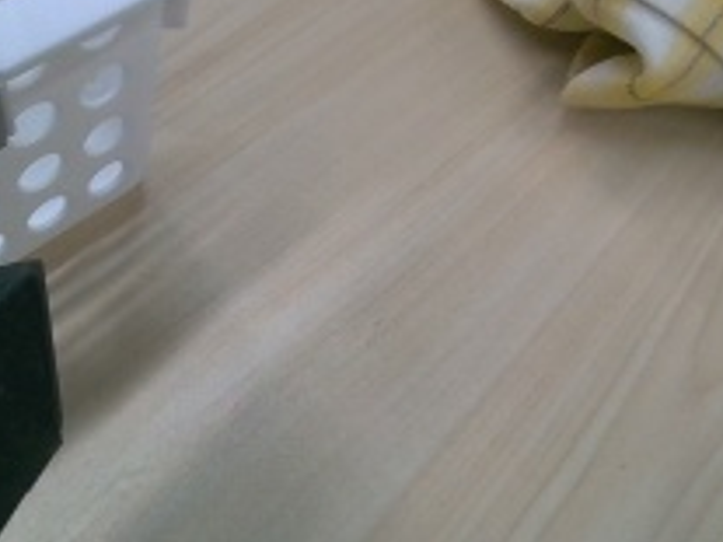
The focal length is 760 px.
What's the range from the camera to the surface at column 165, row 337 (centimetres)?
Roughly 16 centimetres
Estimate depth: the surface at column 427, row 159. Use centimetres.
Roughly 20 centimetres
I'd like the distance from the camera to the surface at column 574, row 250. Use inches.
Roughly 8 inches
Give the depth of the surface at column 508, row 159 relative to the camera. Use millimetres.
Roughly 204 millimetres
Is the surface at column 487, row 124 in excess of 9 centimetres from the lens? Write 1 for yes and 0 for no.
1
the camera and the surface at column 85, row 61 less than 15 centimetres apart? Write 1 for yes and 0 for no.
1
